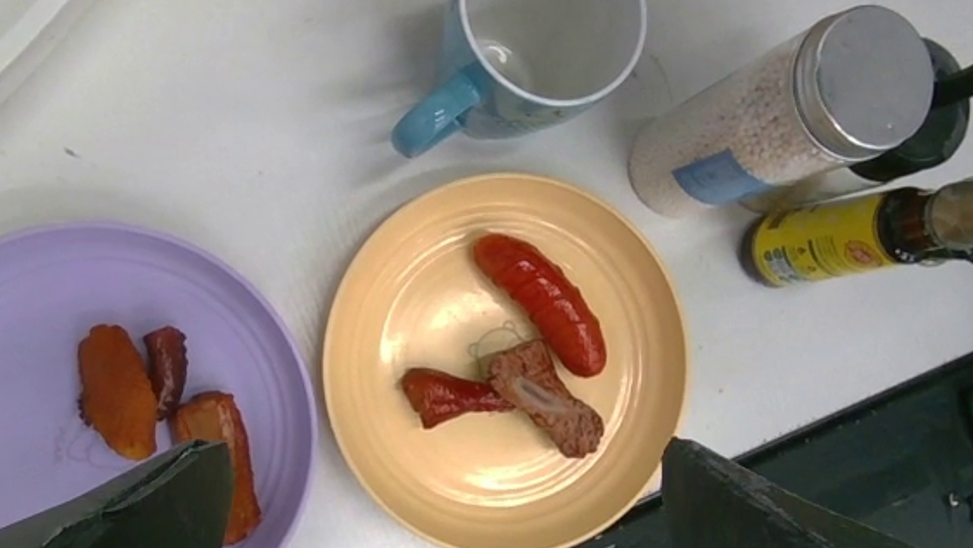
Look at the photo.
- Locate the yellow-labelled bottle first; is the yellow plate at (474,481) on its left or right side in the image? Return JSON.
- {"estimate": "left"}
- To be placed on the blue mug, does the yellow-labelled bottle have to go down or up in the frame? Return JSON.
- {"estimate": "up"}
- The yellow-labelled bottle doesn't move. Which direction in the frame, up or down, does the yellow plate at (474,481) have to travel to reach it? Return JSON.
- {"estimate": "up"}
- If the yellow-labelled bottle stays put, which way does the blue mug go to reach it, right or left? Return JSON.
- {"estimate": "right"}
